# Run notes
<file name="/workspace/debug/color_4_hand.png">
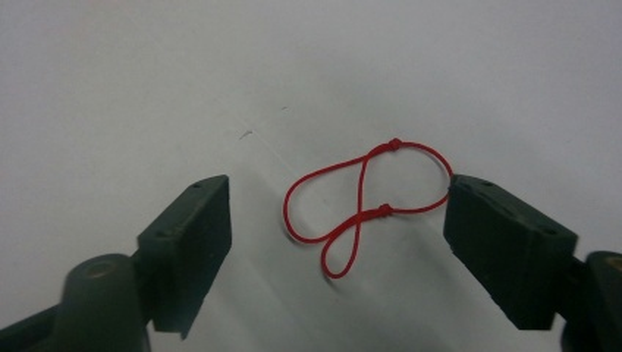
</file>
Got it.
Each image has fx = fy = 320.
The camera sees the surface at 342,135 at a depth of 0.125 m.
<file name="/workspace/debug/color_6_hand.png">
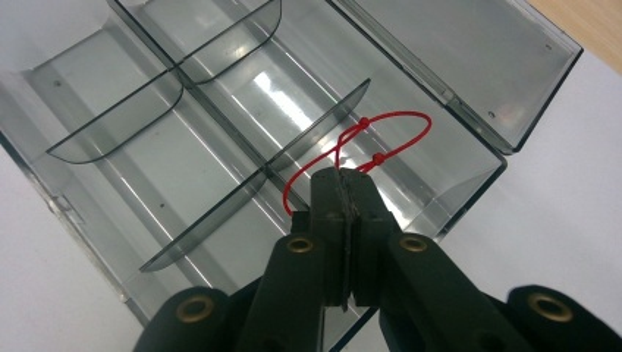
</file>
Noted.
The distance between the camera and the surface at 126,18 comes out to 0.162 m.
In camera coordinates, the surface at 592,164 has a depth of 0.164 m.
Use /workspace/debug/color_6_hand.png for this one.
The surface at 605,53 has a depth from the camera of 0.205 m.
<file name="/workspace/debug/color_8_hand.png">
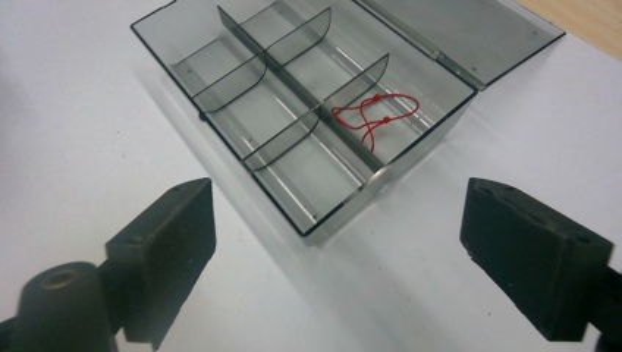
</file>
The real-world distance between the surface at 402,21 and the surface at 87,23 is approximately 0.269 m.
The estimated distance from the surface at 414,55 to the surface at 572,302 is 0.167 m.
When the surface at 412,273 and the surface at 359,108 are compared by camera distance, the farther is the surface at 359,108.
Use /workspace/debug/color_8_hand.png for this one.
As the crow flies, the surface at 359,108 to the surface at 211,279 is 0.143 m.
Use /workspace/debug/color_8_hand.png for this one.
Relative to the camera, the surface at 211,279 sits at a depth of 0.183 m.
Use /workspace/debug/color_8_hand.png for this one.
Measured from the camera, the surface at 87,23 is 0.277 m away.
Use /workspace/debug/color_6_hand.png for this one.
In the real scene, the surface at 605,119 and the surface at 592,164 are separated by 0.030 m, point to point.
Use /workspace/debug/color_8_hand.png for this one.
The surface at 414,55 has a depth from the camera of 0.196 m.
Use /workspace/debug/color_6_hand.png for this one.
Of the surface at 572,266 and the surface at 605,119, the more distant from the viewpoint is the surface at 605,119.
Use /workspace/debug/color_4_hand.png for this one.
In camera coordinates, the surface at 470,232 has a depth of 0.081 m.
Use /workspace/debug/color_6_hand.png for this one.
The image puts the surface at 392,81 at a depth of 0.166 m.
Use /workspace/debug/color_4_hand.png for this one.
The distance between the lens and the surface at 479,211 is 0.078 m.
